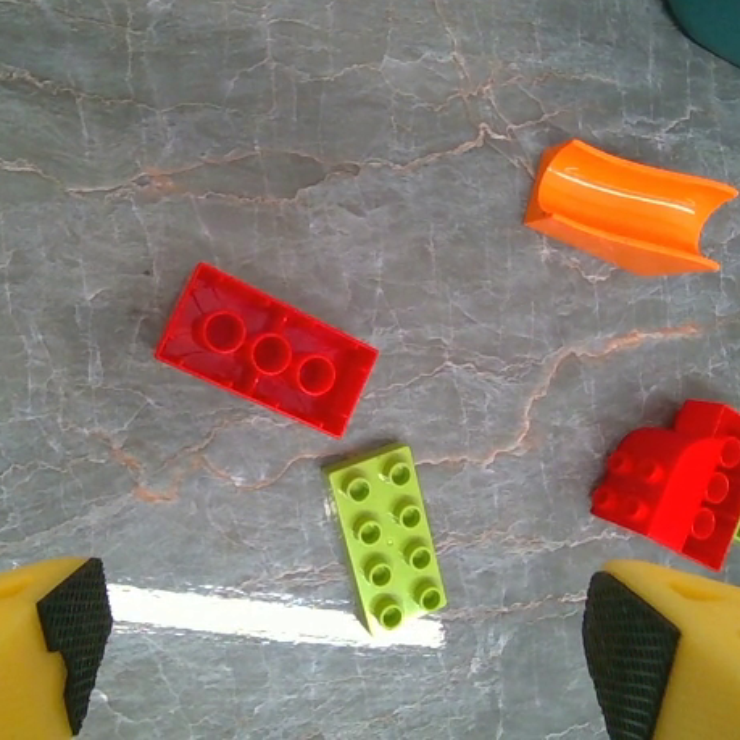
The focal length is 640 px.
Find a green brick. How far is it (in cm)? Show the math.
Position in the image: (376, 494)
Edges: (365, 455), (410, 618)
Apparent size = √((410 - 365)² + (618 - 455)²) = 169 px
True size ≈ 6.2 cm
Depth = focal length · true size / apparent size = 640 · 6.2 / 169 = 23.5 cm
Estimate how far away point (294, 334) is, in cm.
20.2
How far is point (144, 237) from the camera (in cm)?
20.3
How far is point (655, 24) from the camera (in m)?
0.267
